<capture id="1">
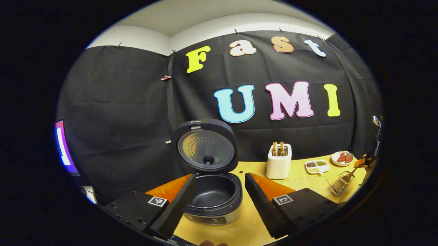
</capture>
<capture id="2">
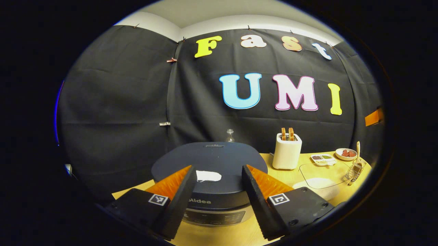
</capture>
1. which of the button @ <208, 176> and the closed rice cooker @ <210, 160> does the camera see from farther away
The closed rice cooker
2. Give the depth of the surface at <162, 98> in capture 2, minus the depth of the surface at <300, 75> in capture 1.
30.1 cm
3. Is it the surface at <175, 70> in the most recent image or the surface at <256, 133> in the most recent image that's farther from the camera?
The surface at <175, 70> in the most recent image
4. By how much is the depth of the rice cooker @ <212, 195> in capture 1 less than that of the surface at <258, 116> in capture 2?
37.7 cm
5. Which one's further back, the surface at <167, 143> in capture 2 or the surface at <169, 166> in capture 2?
The surface at <167, 143> in capture 2
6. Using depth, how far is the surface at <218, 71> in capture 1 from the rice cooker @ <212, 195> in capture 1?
102.3 cm
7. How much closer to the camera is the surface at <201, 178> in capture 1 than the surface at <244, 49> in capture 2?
34.8 cm
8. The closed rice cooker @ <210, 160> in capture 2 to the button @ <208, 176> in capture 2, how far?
5.7 cm
